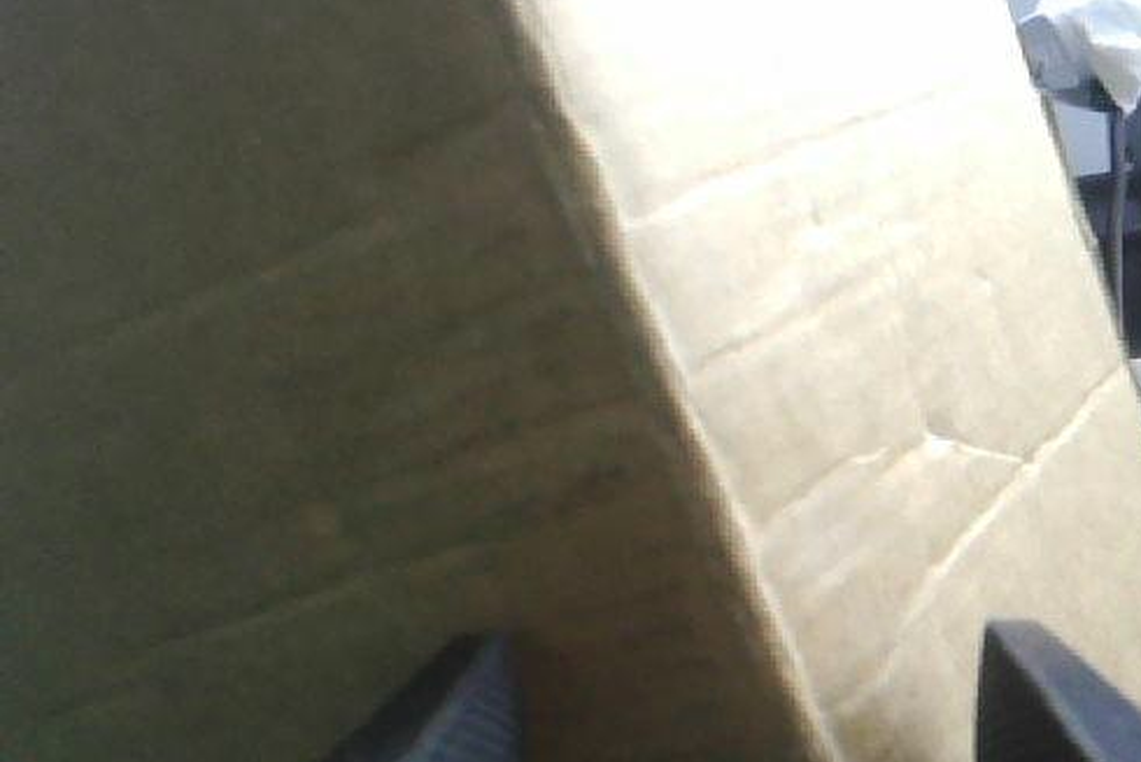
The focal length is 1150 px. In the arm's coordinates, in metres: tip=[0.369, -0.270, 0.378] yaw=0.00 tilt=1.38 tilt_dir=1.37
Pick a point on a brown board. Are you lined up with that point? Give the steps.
Brown board: at (769, 280)
Spot straight below the gripper: (751, 708)
Offset right in the image ~ -0.023 m
Offset up in the image ~ 0.029 m
Image right, in the arm's axes = (cos(yaw), sin(yaw)) = (cos(0.00), sin(0.00)) = (1.000, 0.000)
Image up, in the arm's axes = (-sin(yaw), cos(yaw)) = (0.000, 1.000)
Move = offset right * image right + offset up * image up = -0.023 * (1.000, 0.000) + 0.029 * (0.000, 1.000) = (-0.023, 0.029) m
Goal = tip + move = (0.369, -0.270) + (-0.023, 0.029) = (0.346, -0.241) m
Distance to move = sqrt((-0.023)**2 + 0.029**2) = 0.037 m
Lined up (within 0.02 m)? 0.037 >= 0.02, so no
